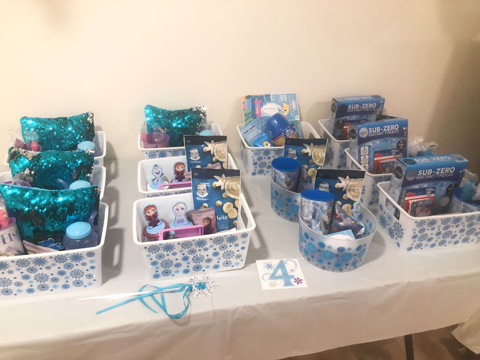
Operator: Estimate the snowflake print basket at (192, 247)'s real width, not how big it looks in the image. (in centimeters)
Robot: Roughly 28.3 cm.
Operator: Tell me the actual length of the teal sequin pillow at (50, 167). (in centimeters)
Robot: Best guess, 23.6 cm.
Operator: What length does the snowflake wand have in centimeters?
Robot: 36.3 cm.
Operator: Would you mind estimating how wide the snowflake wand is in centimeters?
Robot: Roughly 7.6 cm.
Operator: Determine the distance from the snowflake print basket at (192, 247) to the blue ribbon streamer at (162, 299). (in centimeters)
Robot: approx 14.0 cm
